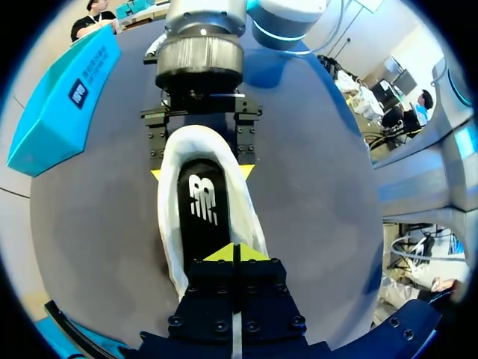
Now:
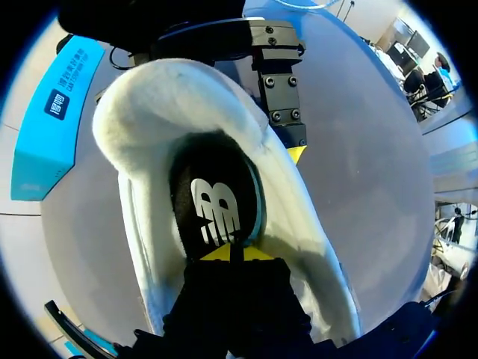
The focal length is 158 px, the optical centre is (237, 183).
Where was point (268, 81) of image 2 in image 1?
[239, 129]
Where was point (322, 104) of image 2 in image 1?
[278, 139]
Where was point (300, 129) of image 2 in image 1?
[252, 156]
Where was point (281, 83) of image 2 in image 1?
[246, 131]
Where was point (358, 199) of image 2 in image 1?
[296, 205]
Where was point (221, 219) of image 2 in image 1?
[204, 200]
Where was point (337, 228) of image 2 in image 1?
[279, 222]
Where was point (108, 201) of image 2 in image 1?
[116, 186]
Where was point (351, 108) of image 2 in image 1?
[301, 143]
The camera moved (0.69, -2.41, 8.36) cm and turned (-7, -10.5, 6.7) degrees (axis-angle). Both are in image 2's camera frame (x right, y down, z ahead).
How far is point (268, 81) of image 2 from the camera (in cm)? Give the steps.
Same point in image 1: (239, 129)
Lens distortion: too large to triangulate
Depth ≈ 7.2 cm
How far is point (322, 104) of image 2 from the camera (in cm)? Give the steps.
Same point in image 1: (278, 139)
Lens distortion: too large to triangulate
Depth ≈ 14.5 cm
